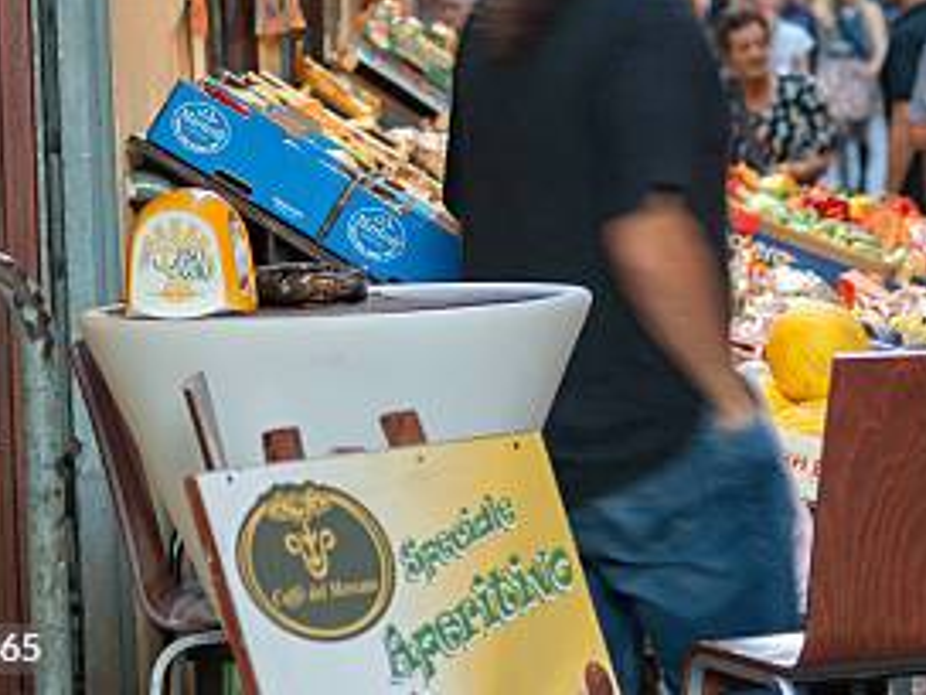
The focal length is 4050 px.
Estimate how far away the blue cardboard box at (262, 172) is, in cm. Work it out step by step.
Opposite edges: (164, 100), (343, 203)
True size ≈ 38.3 cm
Apparent size = √((343 − 164)² + (203 − 100)²) = 207 px
Distance = focal length × true size / apparent size = 4050 × 38.3 / 207 = 749.3 cm
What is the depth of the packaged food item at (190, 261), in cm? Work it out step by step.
Opposite edges: (124, 263), (255, 264)
True size ≈ 17.3 cm
Apparent size = √((255 − 124)² + (264 − 263)²) = 131 px
Distance = focal length × true size / apparent size = 4050 × 17.3 / 131 = 534.8 cm
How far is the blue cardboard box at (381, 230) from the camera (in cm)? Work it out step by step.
Opposite edges: (319, 239), (460, 239)
True size ≈ 25.8 cm
Apparent size = 460 − 319 = 141 px
Distance = focal length × true size / apparent size = 4050 × 25.8 / 141 = 741.1 cm
